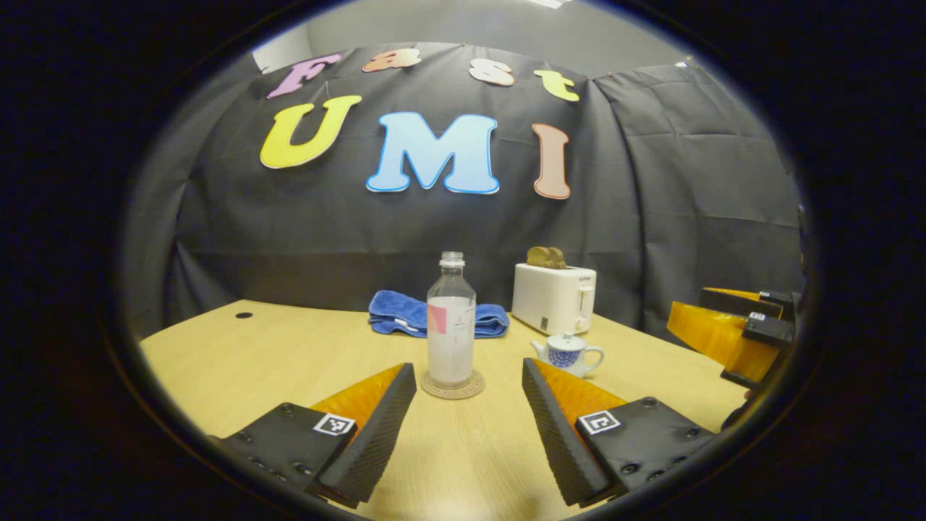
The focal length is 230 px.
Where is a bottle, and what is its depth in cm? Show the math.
Location: (451, 295)
Edges: (427, 319), (474, 319)
Apparent size = 474 − 427 = 47 px
Physical size ≈ 5.7 cm
Depth = focal length × physical size / apparent size = 230 × 5.7 / 47 = 27.9 cm
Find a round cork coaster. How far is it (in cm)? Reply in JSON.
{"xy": [471, 388], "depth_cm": 29.0}
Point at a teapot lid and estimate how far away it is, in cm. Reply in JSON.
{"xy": [567, 342], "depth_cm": 29.5}
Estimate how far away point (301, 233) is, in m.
0.570
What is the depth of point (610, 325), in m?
0.534
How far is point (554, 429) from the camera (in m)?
0.068
